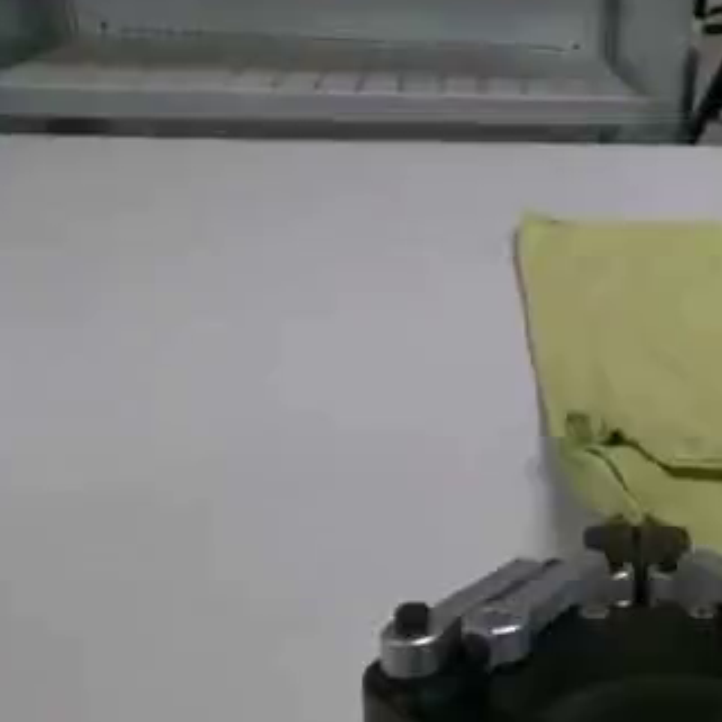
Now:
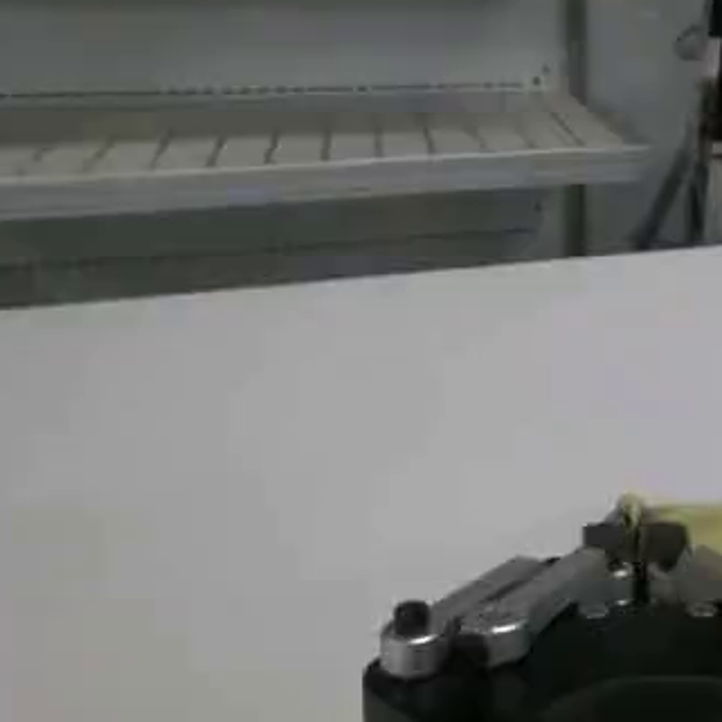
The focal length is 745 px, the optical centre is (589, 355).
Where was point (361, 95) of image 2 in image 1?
[433, 49]
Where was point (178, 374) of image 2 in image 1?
[308, 171]
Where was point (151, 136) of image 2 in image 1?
[273, 66]
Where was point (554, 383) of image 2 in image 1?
[517, 192]
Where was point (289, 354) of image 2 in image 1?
[369, 168]
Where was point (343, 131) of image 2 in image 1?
[416, 74]
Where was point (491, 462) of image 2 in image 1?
[472, 215]
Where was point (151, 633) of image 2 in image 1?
[302, 247]
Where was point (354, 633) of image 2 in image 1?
[393, 256]
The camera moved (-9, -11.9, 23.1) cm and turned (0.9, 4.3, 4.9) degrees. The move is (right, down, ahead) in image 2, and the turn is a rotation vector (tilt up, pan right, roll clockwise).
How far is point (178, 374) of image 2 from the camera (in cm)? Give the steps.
In image 1: (308, 171)
Lens distortion: small
Without the rotation = (308, 171) rotated by (-0.9, -4.3, -4.9) degrees = (228, 205)
Parallax in y = 205 - 374 = -169 px
Pixels from centre = 205 - 355 = -150 px
Depth = (focal length * move down - pixels from centre * move ahead) / parallax = (745 * (-11.9) - (-150) * 23.1) / (-169) = (-8865.5 - (-3465)) / (-169) = -5400.5 / (-169) = 32.0 cm
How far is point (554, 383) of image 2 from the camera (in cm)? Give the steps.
In image 1: (517, 192)
Lens distortion: small
Without the rotation = (517, 192) rotated by (-0.9, -4.3, -4.9) degrees = (447, 212)
Parallax in y = 212 - 383 = -171 px
Pixels from centre = 212 - 355 = -143 px
Depth = (focal length * move down - pixels from centre * move ahead) / parallax = (745 * (-11.9) - (-143) * 23.1) / (-171) = (-8865.5 - (-3303.3)) / (-171) = -5562.2 / (-171) = 32.5 cm
